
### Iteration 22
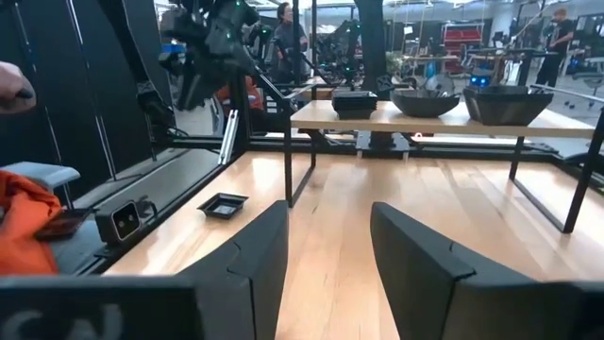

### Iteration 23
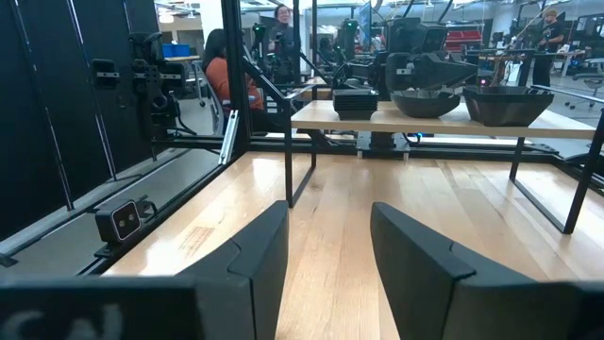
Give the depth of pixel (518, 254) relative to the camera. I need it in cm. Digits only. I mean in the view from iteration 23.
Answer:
38.5
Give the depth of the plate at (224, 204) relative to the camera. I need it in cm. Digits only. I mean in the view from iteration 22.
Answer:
51.3
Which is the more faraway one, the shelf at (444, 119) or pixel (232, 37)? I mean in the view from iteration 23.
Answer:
pixel (232, 37)
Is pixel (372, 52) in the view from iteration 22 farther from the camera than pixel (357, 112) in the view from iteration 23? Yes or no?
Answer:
Yes
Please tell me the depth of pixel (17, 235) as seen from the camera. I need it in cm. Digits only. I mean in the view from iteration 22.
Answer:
67.4
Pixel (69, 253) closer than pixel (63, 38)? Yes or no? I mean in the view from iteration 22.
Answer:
Yes
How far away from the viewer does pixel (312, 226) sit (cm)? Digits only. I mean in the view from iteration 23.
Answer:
45.5
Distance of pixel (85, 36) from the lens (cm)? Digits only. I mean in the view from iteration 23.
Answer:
200.7
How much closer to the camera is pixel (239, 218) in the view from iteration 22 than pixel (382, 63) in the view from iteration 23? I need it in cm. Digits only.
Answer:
18.1
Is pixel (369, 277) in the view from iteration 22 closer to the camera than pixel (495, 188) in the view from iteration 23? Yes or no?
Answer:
Yes
